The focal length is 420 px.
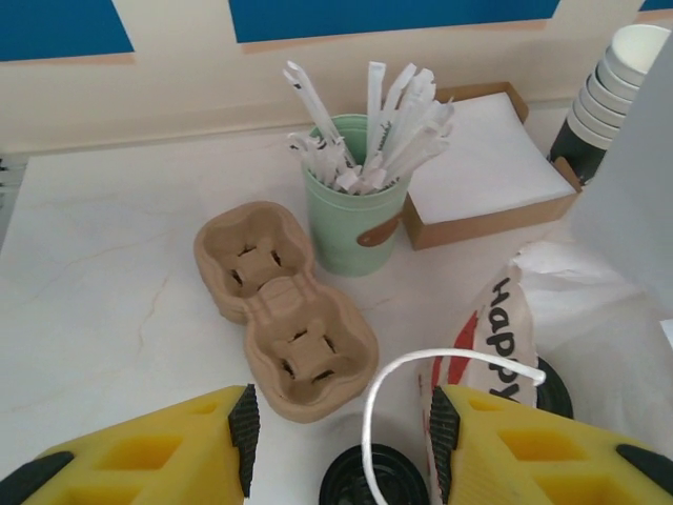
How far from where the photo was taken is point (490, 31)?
1.807 ft

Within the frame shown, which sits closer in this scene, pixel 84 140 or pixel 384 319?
pixel 384 319

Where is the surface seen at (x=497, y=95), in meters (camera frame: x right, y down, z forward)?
(0.231, -0.225, 0.590)

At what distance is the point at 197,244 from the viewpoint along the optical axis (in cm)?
39.8

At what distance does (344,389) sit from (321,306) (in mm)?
83

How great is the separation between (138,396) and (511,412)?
1.438 feet

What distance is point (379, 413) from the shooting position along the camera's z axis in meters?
0.419

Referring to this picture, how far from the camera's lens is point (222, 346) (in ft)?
1.478

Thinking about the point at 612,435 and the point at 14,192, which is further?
the point at 14,192

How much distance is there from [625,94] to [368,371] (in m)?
0.384

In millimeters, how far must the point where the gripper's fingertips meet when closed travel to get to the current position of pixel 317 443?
346

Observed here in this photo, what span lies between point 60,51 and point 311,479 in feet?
1.822

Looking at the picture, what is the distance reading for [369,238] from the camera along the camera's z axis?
1.382 feet

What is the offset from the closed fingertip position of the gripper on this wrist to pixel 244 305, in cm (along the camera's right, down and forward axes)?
(-8.5, 1.4, 27.9)

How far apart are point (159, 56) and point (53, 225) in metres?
0.254

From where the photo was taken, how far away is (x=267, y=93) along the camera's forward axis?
581 millimetres

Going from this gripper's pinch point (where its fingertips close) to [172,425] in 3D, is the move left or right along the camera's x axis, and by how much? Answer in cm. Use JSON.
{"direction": "left", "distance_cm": 3.1}

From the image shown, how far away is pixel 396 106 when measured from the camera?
1.289ft

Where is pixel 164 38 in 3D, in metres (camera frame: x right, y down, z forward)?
(-0.207, -0.256, 0.492)

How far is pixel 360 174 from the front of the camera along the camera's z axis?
319 mm

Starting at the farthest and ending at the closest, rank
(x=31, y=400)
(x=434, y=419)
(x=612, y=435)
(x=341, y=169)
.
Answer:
(x=31, y=400)
(x=341, y=169)
(x=434, y=419)
(x=612, y=435)

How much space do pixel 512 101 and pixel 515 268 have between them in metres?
0.457

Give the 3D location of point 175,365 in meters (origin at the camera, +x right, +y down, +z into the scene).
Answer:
(-0.173, 0.121, 0.440)

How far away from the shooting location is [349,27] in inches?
20.36

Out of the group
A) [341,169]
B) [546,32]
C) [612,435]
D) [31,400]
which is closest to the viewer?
[612,435]

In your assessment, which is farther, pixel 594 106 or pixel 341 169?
pixel 594 106

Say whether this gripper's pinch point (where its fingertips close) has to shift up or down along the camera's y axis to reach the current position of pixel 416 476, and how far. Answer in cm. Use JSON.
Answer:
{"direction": "down", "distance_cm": 15.6}
